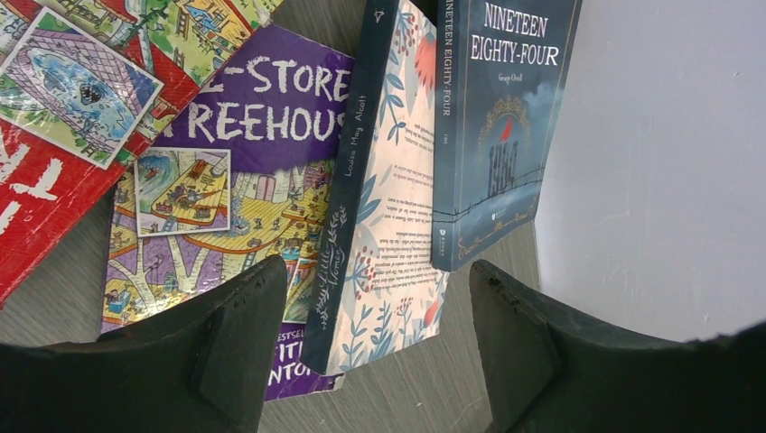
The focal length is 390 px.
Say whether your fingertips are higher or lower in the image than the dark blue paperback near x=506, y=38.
Lower
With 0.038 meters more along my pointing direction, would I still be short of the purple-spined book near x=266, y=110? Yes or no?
Yes
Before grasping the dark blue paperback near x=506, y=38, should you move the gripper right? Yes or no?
Yes
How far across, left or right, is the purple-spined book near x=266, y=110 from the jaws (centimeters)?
Left by 5.3 centimeters
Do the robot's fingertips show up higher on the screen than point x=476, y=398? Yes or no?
Yes
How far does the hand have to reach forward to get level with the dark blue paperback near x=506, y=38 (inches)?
Approximately 6.9 inches
